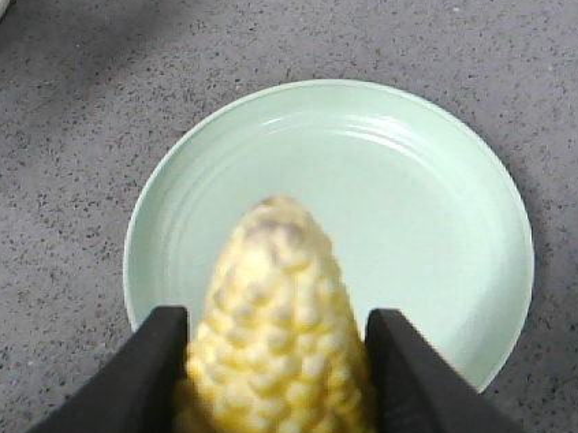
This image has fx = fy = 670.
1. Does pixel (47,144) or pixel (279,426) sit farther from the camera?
Pixel (47,144).
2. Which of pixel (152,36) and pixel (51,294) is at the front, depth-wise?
Pixel (51,294) is nearer.
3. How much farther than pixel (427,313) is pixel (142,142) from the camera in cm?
Approximately 7.1 centimeters.
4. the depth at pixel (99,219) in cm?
Pixel (99,219) sits about 37.8 centimeters away.
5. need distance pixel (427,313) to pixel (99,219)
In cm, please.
~18.6 centimeters
